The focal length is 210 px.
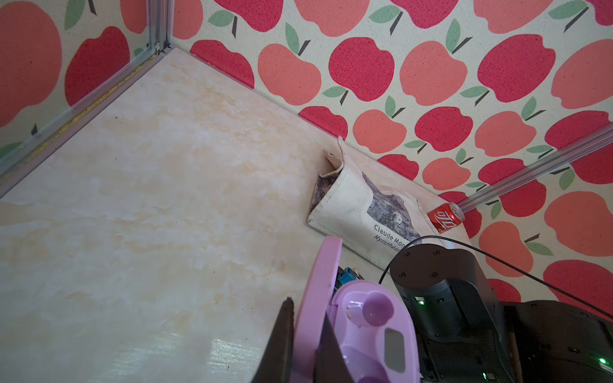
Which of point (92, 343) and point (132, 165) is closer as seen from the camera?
point (92, 343)

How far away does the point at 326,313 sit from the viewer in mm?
75

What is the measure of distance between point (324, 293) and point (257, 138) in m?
0.48

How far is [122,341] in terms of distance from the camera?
247mm

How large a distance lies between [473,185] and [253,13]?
958 mm

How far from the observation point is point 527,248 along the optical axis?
70.8cm

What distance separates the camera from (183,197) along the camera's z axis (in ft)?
1.19

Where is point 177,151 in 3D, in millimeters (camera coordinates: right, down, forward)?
(-234, -63, 400)

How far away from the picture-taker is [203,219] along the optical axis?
36.1 cm

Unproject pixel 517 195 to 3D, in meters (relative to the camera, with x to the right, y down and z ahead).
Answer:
(0.794, 0.029, 0.790)

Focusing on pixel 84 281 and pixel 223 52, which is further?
pixel 223 52

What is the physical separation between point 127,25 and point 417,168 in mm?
932

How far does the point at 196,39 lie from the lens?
0.56 metres

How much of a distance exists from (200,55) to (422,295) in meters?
0.71

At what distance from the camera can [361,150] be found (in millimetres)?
783

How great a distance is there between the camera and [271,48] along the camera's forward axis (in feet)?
1.87

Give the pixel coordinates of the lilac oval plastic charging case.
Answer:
(367, 334)
